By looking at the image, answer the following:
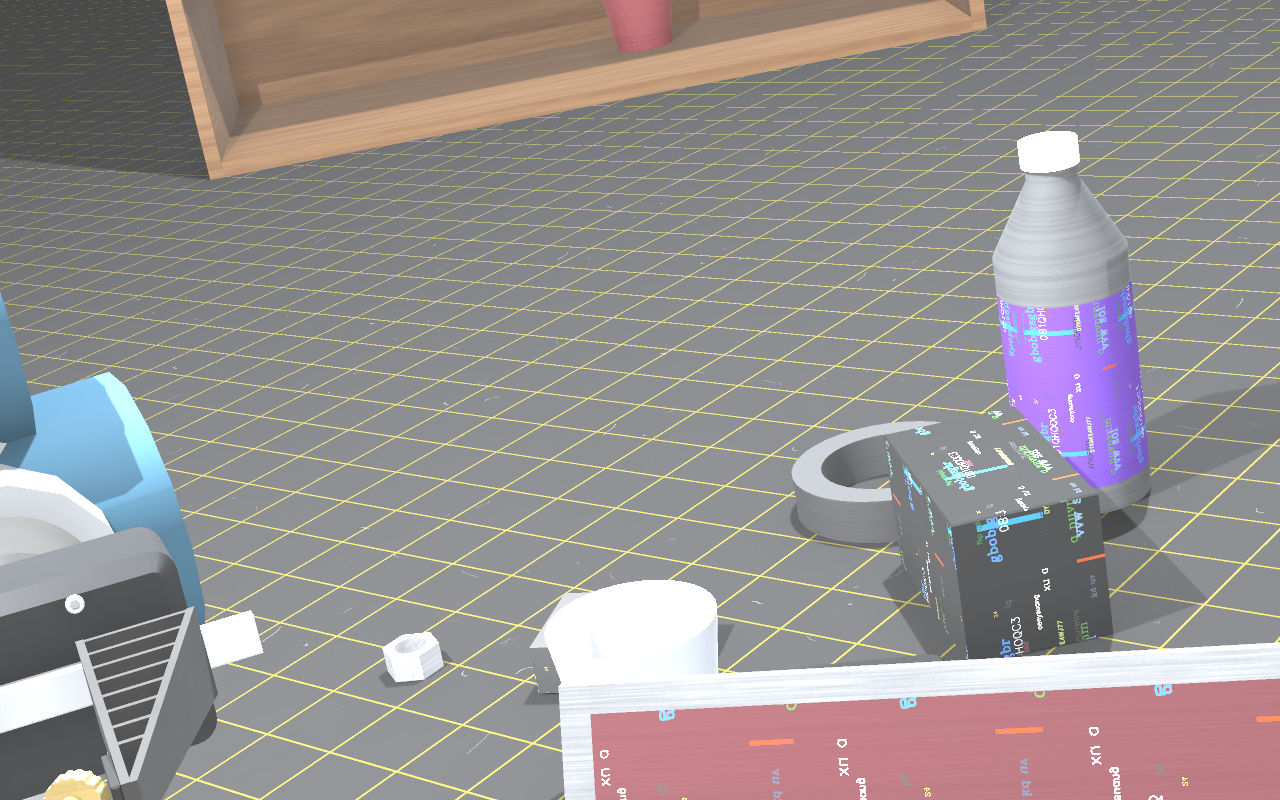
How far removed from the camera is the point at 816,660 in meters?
1.035

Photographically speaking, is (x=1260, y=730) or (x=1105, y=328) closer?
(x=1260, y=730)

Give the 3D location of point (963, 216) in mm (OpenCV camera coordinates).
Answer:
(248, -141, 1668)

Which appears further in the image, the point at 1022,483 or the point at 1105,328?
the point at 1105,328

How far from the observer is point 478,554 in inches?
48.12

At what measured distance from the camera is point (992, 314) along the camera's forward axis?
144.8cm

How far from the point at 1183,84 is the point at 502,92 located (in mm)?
750

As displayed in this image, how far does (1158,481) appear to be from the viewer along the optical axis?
1.157 meters

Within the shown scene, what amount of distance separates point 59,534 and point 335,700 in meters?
0.443

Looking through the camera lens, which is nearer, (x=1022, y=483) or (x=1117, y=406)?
(x=1022, y=483)

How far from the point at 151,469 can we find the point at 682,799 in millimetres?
223

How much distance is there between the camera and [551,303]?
1642 millimetres

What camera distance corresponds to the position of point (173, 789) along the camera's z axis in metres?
1.025

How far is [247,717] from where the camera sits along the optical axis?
42.60 inches

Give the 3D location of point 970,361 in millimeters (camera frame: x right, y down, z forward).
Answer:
(209, -24, 1373)

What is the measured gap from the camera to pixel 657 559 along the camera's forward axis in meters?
1.174

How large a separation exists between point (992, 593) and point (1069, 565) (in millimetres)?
38
